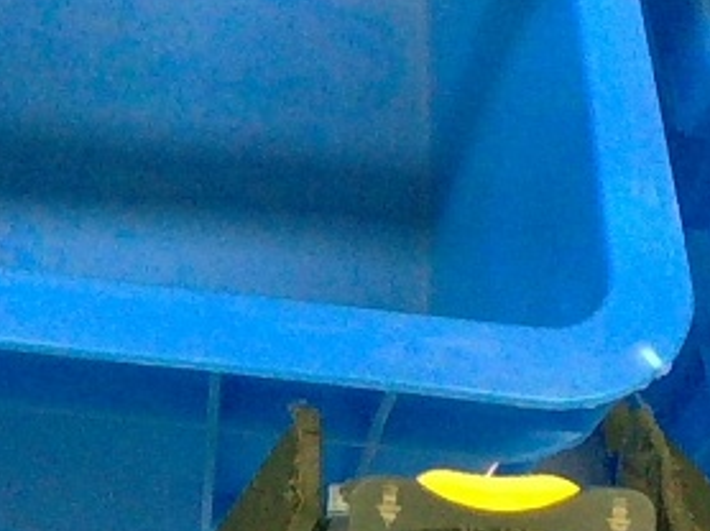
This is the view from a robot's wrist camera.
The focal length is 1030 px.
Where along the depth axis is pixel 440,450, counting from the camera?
0.187 m

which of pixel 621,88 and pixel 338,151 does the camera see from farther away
pixel 338,151

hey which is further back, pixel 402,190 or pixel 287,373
pixel 402,190

